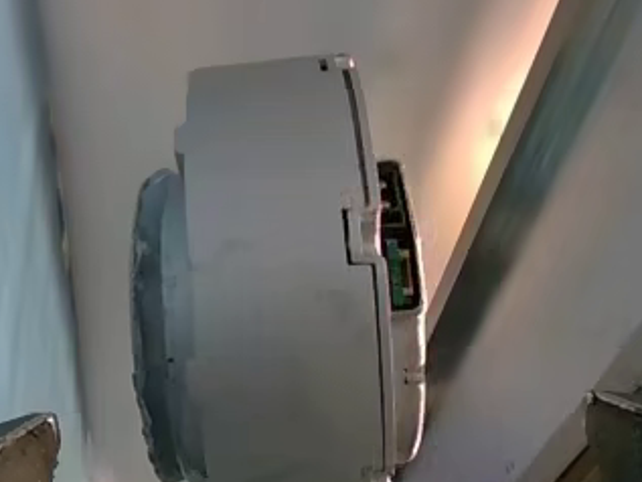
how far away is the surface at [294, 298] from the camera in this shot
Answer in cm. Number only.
9.3
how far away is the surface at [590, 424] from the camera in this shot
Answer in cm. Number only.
10.5
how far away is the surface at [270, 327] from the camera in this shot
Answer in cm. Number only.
9.2
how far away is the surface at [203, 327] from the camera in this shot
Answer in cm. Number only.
9.1
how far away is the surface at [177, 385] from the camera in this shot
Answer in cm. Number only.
9.5
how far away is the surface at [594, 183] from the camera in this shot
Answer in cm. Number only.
76.6
